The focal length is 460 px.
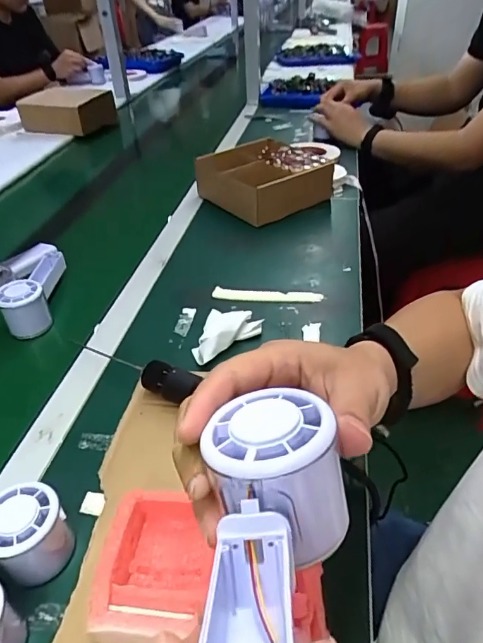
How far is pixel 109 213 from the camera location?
948 millimetres

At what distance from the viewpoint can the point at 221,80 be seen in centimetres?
201.8

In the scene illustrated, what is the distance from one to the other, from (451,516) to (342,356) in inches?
7.98

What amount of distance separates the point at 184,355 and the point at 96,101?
38.31 inches

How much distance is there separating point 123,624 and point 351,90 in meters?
1.264

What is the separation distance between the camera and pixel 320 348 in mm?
269

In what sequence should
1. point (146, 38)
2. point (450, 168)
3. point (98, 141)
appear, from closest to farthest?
point (450, 168) < point (98, 141) < point (146, 38)

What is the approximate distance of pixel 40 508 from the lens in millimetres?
348

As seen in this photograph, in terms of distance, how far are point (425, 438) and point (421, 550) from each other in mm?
117

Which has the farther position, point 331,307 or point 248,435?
point 331,307

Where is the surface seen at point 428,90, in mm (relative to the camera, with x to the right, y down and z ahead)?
(488, -605, 1211)

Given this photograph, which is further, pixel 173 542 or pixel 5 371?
pixel 5 371

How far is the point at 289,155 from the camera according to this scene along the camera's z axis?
87.0cm

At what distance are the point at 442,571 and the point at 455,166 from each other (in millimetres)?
890

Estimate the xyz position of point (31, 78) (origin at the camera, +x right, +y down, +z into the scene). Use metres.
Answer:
(-0.741, -0.862, 1.641)

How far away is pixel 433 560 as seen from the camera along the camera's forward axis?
383mm

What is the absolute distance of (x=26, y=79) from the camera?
162.1 cm

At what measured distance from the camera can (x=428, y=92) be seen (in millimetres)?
1218

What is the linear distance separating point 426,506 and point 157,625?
299 mm

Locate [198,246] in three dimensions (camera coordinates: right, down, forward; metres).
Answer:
(-0.070, -0.122, 0.753)

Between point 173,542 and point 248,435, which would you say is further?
point 173,542

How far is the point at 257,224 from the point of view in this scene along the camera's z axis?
0.809 m

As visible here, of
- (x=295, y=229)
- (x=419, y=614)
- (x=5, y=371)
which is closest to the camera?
(x=419, y=614)
